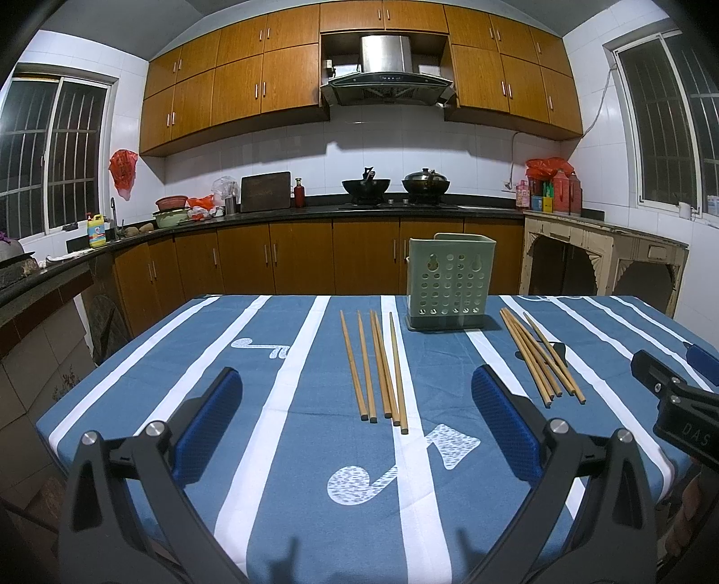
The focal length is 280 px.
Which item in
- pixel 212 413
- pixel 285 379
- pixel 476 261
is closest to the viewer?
pixel 212 413

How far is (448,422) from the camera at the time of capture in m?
0.235

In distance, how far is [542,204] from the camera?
171.1cm

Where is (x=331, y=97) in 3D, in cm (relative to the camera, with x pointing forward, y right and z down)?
(158.6, -19.5, -138.4)

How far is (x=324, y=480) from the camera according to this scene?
7.07 inches

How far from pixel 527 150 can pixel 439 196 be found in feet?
3.427

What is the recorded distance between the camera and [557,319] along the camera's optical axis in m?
0.431

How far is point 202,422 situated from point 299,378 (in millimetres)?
246

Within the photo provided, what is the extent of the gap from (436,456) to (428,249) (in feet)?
0.884

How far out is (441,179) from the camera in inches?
62.60

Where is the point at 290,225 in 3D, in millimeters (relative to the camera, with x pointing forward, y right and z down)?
(1536, -394, -392)

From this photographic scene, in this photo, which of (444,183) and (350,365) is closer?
(350,365)

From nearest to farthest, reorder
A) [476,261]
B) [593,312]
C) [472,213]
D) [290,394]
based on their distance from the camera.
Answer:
[290,394] < [476,261] < [593,312] < [472,213]

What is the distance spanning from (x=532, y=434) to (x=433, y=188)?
175.4 cm

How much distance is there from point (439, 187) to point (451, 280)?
143.1 cm

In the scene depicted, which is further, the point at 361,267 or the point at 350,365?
the point at 361,267

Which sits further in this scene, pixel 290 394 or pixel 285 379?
pixel 285 379

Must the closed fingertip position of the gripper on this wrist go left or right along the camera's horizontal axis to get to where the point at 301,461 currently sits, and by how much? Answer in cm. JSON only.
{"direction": "left", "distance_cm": 4.8}

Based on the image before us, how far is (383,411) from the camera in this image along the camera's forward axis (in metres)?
0.258

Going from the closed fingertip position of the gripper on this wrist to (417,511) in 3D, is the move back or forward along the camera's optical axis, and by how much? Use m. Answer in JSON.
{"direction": "forward", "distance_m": 0.019}

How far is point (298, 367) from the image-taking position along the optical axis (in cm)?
33.5

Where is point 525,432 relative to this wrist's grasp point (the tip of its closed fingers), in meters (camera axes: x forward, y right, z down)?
(-0.064, 0.052, 0.009)

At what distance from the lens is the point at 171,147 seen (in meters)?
1.696

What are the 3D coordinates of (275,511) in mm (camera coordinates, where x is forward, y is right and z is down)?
(148, -61, 159)

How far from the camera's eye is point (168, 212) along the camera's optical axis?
1792 millimetres

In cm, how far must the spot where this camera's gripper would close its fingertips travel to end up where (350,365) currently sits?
21.5

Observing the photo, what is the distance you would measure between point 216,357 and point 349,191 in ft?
5.084
